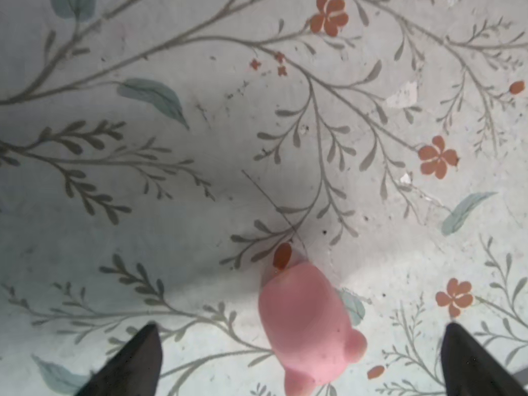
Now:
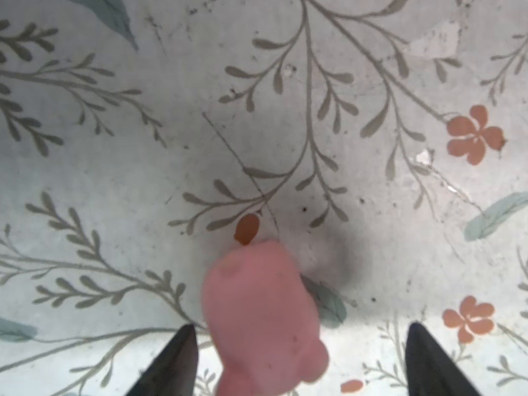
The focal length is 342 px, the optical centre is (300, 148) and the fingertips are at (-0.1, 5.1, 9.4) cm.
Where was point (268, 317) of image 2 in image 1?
[318, 317]
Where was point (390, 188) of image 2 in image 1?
[385, 205]
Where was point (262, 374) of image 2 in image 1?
[318, 365]
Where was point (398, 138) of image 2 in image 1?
[386, 167]
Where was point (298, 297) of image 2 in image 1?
[335, 301]
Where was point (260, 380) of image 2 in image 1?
[317, 370]
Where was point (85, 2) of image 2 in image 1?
[147, 99]
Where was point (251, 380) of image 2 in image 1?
[311, 369]
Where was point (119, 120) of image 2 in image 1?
[177, 185]
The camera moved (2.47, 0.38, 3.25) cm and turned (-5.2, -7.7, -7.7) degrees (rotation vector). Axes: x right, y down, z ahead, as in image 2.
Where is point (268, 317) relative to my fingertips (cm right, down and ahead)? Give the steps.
In image 1: (318, 317)
Lens distortion: small
With the camera's turn undone = (318, 317) rotated by (5.2, 7.7, 7.7) degrees = (343, 286)
Shift in x = 343 - 268 = 75 px
Pixels from centre = 343 - 300 = 43 px
Depth = (focal length * move right - pixels from centre * move ahead) / shift = (342 * 2.47 - 43 * 3.25) / 75 = (844.74 - 139.75) / 75 = 704.99 / 75 = 9.4 cm
Right of the camera ~ -0.9 cm
Down from the camera ~ 4.3 cm
From the fingertips = (right, down, depth) - fingertips = (-0.9, 4.3, 9.4) - (-0.1, 5.1, 9.4) = (-0.8, -0.8, 0.0) cm
Between the fingers? yes
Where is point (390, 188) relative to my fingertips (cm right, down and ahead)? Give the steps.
In image 1: (385, 205)
Lens distortion: small
With the camera's turn undone = (385, 205) rotated by (5.2, 7.7, 7.7) degrees = (428, 190)
Shift in x = 428 - 390 = 38 px
Pixels from centre = 428 - 300 = 128 px
Depth = (focal length * move right - pixels from centre * move ahead) / shift = (342 * 2.47 - 128 * 3.25) / 38 = (844.74 - 416) / 38 = 428.74 / 38 = 11.3 cm
Right of the camera = (x - centre x) * depth / focal length = (390 - 300) * 11.3 / 342 = 3.0 cm
Down from the camera = (y - centre y) * depth / focal length = (188 - 148) * 11.3 / 342 = 1.3 cm
From the fingertips = (right, down, depth) - fingertips = (3.0, 1.3, 11.3) - (-0.1, 5.1, 9.4) = (3.1, -3.8, 1.9) cm
Between the fingers? no
